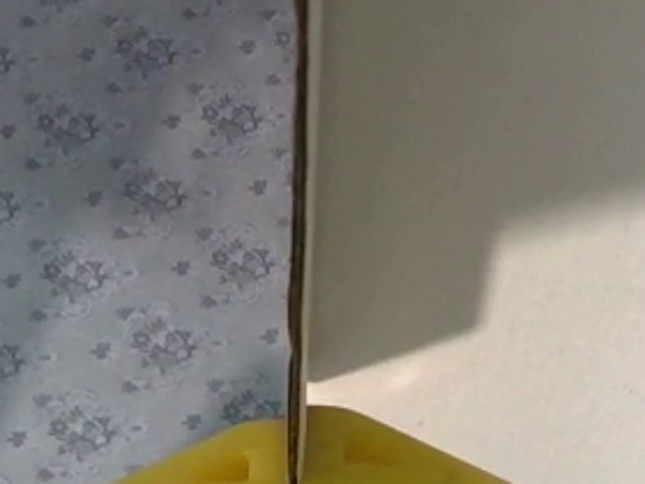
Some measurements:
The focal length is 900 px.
Depth of the spot at (107, 178) from the viewer? Reply in plain English. Relative to the camera, the spot at (107, 178) sits at a depth of 70.3cm.
Let me know the depth of the spot at (77, 31). Reply in plain English. In this image, the depth of the spot at (77, 31) is roughly 70.5cm.
Which one's further back, the spot at (148, 480) or the spot at (176, 342)? Reply in plain English. In this photo, of the spot at (148, 480) and the spot at (176, 342), the more distant one is the spot at (176, 342).
